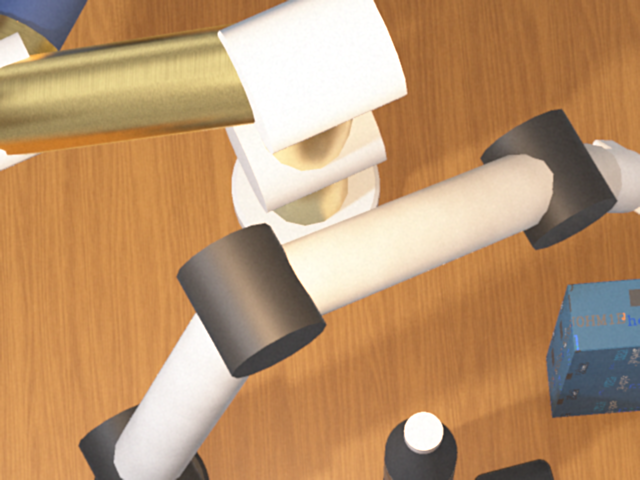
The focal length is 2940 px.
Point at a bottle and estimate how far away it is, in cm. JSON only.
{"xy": [420, 450], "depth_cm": 231.9}
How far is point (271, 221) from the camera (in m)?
2.566
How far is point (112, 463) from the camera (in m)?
2.379
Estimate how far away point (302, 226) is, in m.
2.565
